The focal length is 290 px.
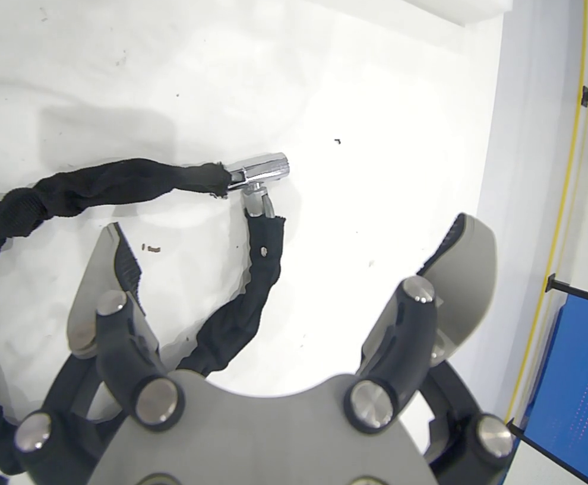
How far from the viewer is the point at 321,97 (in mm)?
214

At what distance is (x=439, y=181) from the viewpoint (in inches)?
12.60

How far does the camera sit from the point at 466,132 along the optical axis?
12.58 inches

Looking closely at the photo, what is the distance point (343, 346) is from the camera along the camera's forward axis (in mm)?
316

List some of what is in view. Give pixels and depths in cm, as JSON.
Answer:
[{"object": "chrome cylinder", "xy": [261, 169], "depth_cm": 19.3}]

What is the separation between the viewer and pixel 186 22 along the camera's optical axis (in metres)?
0.15

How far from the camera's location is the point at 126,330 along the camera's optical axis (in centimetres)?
7.4

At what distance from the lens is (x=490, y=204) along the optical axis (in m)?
1.63

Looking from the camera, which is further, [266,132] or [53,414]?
[266,132]

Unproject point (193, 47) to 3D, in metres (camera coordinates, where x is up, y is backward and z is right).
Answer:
(0.120, -0.159, -0.063)

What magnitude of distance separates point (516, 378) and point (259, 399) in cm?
348.6

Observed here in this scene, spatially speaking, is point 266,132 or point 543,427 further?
point 543,427

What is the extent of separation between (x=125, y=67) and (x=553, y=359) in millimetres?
3551

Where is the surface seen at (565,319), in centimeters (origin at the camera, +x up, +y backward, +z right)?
(-65.4, -244.3, 225.5)

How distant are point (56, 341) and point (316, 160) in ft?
0.72

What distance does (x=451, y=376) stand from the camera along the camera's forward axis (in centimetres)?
8.6

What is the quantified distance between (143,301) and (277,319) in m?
0.11

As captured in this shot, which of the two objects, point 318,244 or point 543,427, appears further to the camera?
point 543,427
